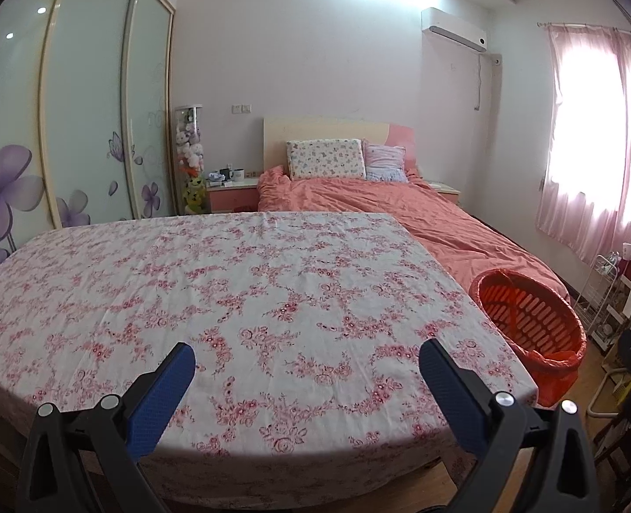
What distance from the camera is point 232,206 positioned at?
212.5 centimetres

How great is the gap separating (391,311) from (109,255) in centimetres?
54.6

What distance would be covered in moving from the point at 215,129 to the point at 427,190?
77.04 inches

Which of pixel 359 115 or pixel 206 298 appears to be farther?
pixel 359 115

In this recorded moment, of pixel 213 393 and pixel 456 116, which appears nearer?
pixel 213 393

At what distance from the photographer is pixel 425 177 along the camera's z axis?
2.745 metres

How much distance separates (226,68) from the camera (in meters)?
1.912

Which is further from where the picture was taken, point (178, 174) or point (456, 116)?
point (456, 116)

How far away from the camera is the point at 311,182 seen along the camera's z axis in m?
2.045

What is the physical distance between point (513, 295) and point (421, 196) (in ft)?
5.322

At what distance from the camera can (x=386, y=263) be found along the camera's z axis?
470 mm

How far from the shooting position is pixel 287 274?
0.420 m

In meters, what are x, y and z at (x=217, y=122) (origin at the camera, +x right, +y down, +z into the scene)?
(-0.877, -1.221, 2.129)

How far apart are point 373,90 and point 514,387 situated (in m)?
2.705

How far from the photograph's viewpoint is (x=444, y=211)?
1.699 m

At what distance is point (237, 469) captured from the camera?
0.590 ft

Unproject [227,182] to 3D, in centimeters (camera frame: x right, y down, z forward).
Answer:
(-73.1, -61.7, 211.4)

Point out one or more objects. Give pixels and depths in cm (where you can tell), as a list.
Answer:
- floral cloth (230, 288): 38.0 cm
- sliding wardrobe (68, 112)
- basket (530, 321): 46.4 cm
